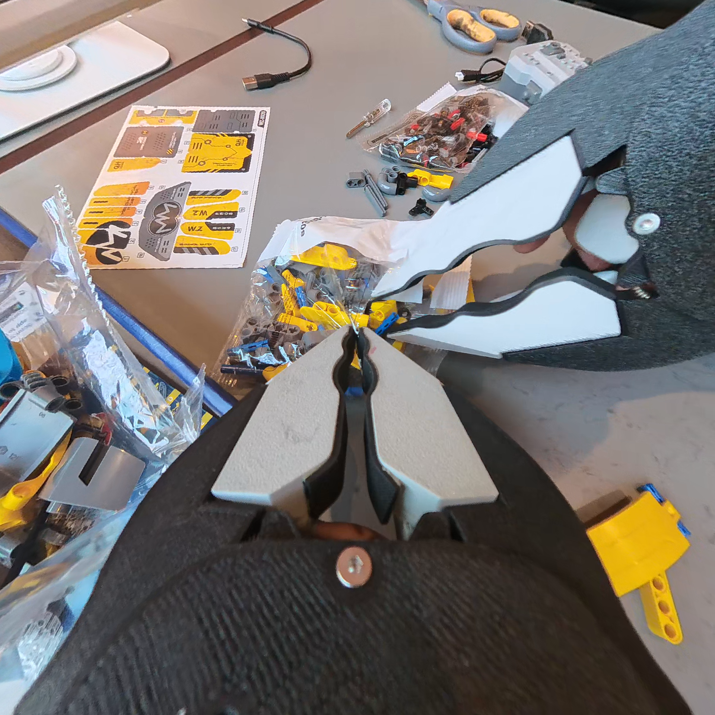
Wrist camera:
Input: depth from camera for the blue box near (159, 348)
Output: 11.8 cm
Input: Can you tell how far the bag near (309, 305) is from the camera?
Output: 16.9 cm
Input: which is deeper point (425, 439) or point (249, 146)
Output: point (249, 146)
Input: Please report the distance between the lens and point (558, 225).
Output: 10.3 cm
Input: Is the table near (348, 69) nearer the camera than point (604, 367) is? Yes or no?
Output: no
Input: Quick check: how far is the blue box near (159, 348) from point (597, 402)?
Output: 22.4 cm
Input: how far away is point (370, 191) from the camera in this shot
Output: 23.3 cm
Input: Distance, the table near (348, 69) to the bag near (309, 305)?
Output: 30.6 cm
